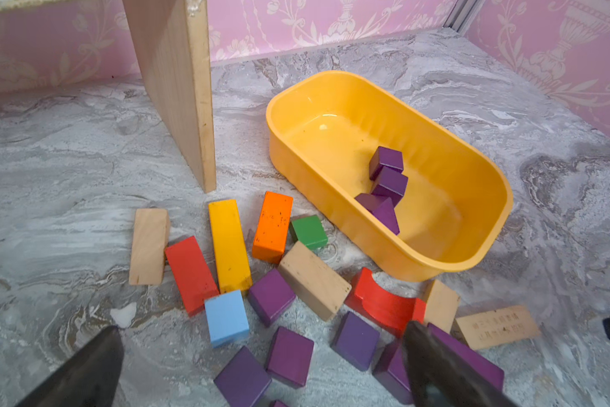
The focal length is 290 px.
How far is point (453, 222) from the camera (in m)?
0.323
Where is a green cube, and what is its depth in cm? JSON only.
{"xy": [307, 230], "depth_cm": 29.0}
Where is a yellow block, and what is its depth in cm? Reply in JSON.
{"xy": [225, 222], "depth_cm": 28.6}
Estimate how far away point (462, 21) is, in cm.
65.2
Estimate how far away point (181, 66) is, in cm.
22.5
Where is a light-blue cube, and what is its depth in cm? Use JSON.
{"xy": [228, 326], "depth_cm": 21.9}
